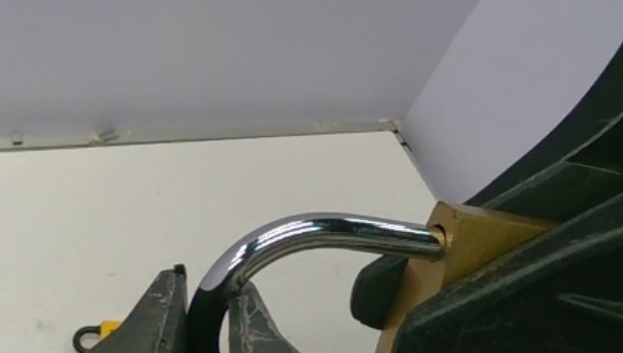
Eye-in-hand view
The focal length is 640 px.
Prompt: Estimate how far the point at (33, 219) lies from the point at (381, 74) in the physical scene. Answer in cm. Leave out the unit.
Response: 57.4

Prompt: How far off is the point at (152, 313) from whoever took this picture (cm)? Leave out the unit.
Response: 11.1

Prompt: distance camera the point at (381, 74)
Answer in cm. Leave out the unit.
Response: 103.7

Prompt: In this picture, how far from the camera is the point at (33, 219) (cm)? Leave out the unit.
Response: 73.7

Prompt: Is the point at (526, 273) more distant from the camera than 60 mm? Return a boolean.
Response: true

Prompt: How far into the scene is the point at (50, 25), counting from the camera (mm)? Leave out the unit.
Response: 725

